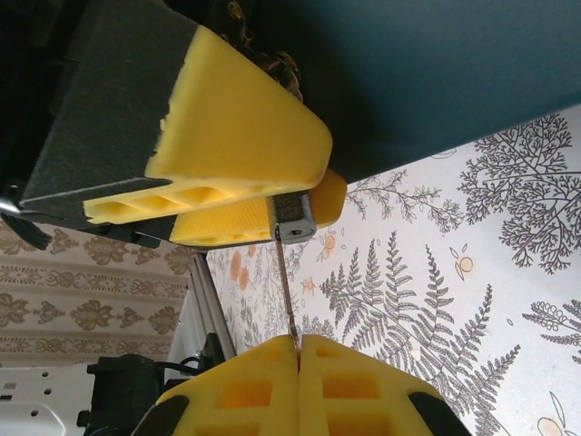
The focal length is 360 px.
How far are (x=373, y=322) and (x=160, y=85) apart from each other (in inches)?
7.94

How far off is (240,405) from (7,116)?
0.271 feet

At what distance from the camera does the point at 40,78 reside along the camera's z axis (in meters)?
0.08

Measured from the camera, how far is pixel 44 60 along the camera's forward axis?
8.0cm

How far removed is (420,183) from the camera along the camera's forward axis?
0.709 ft

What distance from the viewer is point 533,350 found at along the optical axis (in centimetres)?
14.5

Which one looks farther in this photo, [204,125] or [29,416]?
[29,416]

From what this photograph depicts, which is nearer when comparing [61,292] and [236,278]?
[236,278]

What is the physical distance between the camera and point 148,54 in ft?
0.23

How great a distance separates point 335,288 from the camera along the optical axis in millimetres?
273

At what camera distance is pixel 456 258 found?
0.18 meters

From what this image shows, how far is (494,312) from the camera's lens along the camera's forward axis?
16.2 centimetres

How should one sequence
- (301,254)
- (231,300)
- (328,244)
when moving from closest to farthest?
(328,244), (301,254), (231,300)

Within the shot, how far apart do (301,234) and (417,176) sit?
13.9cm

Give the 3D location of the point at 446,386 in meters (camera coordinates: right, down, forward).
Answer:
(0.077, 0.085, 0.176)

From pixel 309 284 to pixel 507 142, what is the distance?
188mm

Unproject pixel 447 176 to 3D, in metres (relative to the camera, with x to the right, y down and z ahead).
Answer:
(0.087, -0.023, 0.200)
